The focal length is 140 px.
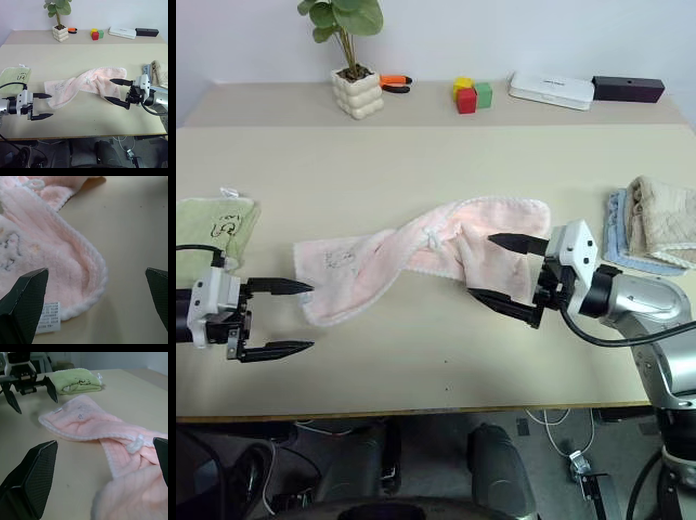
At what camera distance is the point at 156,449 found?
9.6 cm

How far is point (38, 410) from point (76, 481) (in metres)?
0.238

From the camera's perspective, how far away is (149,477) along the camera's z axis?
185mm

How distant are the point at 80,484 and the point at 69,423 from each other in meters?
0.153

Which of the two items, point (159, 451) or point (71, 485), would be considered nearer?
point (159, 451)

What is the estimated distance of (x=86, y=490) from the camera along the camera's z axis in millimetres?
194

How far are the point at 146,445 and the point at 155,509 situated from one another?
0.099m

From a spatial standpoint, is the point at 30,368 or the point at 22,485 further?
the point at 30,368

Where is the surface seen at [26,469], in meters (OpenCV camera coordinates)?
(-0.026, 0.015, 0.064)

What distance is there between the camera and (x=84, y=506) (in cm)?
17.7

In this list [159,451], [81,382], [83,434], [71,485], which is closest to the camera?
[159,451]

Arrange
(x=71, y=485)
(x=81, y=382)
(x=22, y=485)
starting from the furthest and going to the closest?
(x=81, y=382)
(x=71, y=485)
(x=22, y=485)

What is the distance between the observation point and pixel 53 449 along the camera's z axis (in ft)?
0.312

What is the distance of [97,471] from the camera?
0.218 meters

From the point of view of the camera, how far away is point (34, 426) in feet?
1.027

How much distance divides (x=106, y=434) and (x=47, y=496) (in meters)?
0.186

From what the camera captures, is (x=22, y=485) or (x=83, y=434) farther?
(x=83, y=434)

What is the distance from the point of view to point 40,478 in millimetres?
72

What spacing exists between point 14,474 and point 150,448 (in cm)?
21.7

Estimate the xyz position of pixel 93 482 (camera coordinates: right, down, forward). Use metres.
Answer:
(0.014, 0.068, 0.204)

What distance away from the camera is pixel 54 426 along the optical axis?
31.2 cm

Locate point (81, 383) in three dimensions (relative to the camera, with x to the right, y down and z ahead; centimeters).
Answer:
(-0.8, -17.3, 45.6)

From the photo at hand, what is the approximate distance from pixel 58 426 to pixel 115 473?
16.5 cm
